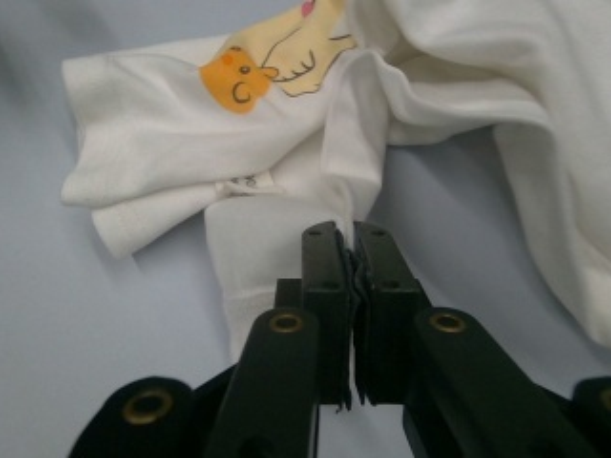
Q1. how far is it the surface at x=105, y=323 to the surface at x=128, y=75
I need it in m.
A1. Approx. 0.094 metres.

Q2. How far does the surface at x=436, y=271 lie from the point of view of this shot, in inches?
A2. Approx. 6.0 inches.

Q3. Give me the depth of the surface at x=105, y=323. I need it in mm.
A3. Approx. 153 millimetres.

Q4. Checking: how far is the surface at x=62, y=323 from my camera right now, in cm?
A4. Approx. 15.4 centimetres.

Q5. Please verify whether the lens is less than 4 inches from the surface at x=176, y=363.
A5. No.

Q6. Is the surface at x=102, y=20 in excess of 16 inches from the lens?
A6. No.

